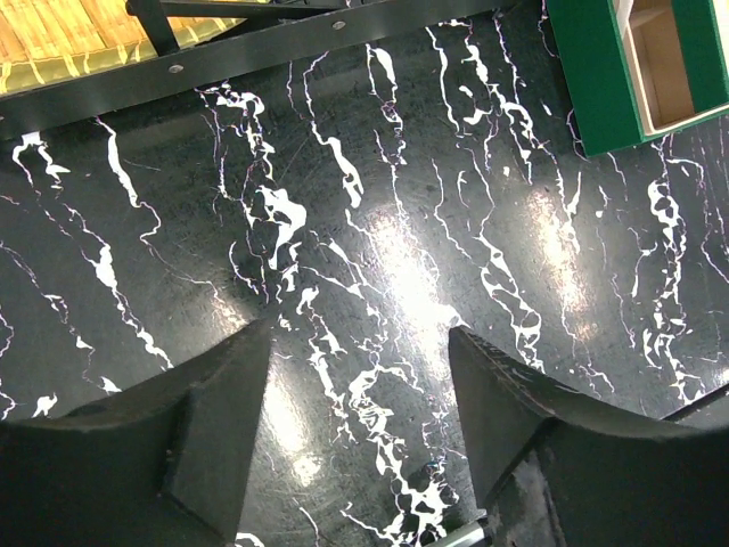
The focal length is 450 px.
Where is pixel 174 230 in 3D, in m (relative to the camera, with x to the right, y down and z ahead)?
(-0.131, -0.032, 0.302)

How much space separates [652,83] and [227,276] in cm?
36.8

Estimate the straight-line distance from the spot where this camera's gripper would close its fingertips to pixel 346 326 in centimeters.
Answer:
18.3

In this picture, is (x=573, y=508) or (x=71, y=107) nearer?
(x=573, y=508)

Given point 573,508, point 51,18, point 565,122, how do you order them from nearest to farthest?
point 573,508
point 51,18
point 565,122

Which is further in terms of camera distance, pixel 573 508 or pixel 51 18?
pixel 51 18

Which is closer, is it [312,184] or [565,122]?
[312,184]

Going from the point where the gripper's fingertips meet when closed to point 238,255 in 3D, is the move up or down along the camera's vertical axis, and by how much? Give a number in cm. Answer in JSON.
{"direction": "up", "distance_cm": 3.5}

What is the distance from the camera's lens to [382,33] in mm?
291

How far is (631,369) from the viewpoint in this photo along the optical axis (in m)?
0.384

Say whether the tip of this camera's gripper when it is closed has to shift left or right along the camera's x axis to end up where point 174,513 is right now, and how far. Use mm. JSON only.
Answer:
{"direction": "left", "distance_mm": 31}

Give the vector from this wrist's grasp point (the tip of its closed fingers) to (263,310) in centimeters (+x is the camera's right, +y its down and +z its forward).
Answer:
(-7.2, 0.4, 16.9)

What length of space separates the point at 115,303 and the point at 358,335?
0.556 ft

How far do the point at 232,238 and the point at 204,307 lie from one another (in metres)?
0.052

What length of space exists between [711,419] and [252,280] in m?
0.428

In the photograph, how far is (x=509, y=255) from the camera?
352 mm

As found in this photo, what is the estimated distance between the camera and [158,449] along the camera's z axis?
6.8cm

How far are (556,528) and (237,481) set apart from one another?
7.6 cm

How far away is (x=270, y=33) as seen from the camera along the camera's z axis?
0.239 m

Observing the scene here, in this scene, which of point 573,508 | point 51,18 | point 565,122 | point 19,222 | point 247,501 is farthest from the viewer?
point 565,122

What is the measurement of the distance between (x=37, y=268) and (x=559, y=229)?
1.250 ft

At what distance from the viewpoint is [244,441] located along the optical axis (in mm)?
117

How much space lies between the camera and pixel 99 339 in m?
0.298

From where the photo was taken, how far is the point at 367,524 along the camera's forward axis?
34.8 cm

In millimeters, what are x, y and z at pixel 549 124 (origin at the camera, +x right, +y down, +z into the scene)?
(145, -121, 350)

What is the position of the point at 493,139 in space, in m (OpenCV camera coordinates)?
(0.098, -0.107, 0.342)

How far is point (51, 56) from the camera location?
233 millimetres
